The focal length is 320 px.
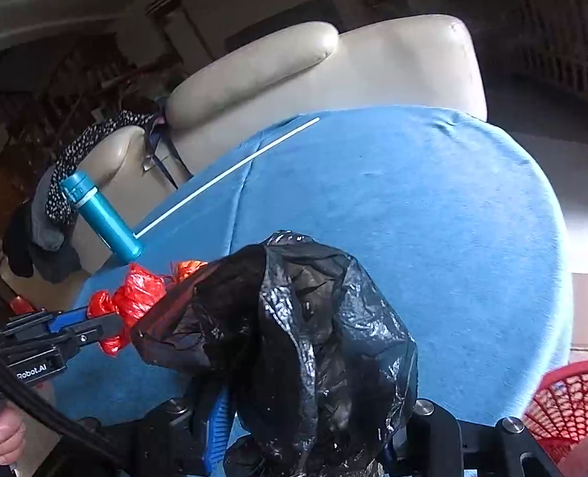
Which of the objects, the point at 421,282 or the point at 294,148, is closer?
the point at 421,282

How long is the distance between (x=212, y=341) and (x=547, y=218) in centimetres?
32.6

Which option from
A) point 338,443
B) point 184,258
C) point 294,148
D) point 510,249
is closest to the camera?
point 338,443

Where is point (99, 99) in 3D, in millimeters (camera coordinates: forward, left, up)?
(3142, 2425, 1808)

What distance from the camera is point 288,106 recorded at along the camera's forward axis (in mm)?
808

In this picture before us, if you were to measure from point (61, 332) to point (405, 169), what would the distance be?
0.436 metres

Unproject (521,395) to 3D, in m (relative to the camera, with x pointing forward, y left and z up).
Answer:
(0.151, -0.154, -0.102)

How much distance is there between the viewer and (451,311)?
0.749 feet

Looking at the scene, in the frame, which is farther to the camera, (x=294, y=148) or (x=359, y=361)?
(x=294, y=148)

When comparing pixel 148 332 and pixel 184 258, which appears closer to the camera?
pixel 148 332

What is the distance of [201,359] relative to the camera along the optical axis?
82 millimetres

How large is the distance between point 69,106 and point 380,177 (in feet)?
12.615

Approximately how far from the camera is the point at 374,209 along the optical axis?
14.86 inches

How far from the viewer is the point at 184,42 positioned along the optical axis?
3.918 metres

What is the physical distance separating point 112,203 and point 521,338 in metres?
1.186

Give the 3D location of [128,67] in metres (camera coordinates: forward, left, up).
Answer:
(3.924, 2.571, 2.742)

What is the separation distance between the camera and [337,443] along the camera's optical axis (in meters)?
0.071

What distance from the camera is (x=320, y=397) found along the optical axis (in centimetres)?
7.2

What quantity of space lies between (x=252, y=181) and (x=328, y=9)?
174.56 inches

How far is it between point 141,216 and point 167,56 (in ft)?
14.077

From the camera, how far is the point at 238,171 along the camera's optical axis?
710 mm

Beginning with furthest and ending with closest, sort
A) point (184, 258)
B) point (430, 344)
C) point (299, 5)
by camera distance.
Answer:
1. point (299, 5)
2. point (184, 258)
3. point (430, 344)

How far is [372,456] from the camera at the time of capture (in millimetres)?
68
